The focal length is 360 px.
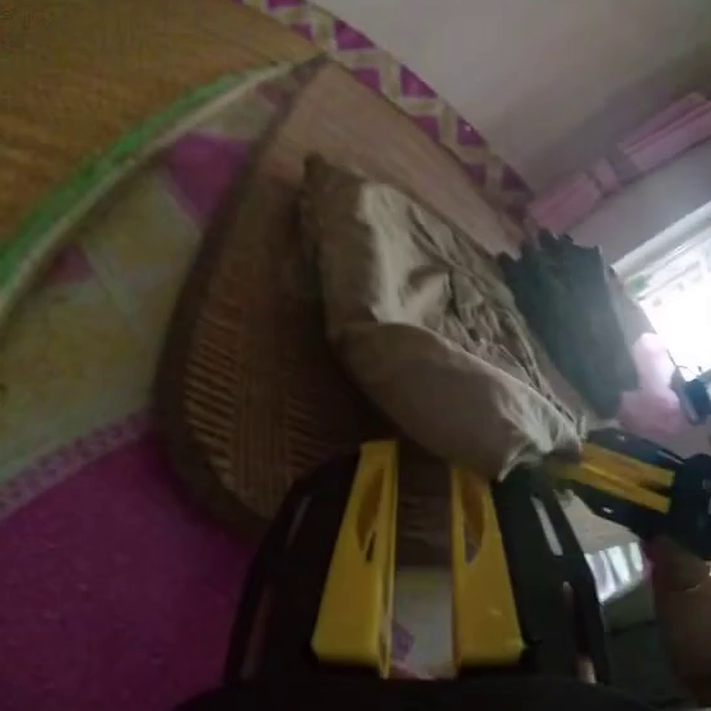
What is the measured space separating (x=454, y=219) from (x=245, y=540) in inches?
37.66

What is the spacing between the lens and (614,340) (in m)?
0.80

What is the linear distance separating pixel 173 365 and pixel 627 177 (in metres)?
2.72

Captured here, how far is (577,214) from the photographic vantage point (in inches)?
83.20

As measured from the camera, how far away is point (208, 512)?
0.633 ft

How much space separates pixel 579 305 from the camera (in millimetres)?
809

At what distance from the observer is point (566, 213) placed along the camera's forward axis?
7.049 ft

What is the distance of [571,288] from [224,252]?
83.6 centimetres

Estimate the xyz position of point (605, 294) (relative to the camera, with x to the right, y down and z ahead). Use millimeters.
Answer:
(627, -188, 790)

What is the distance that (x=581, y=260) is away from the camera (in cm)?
80.7

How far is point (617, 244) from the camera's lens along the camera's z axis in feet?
6.05

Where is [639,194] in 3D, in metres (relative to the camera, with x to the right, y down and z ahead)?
(1.706, -1.160, 1.771)

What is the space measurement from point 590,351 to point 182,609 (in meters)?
0.98

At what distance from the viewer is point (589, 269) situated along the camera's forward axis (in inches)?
31.45

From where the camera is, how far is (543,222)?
2.25 m

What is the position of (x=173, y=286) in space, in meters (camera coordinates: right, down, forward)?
(-0.139, -0.057, 0.266)
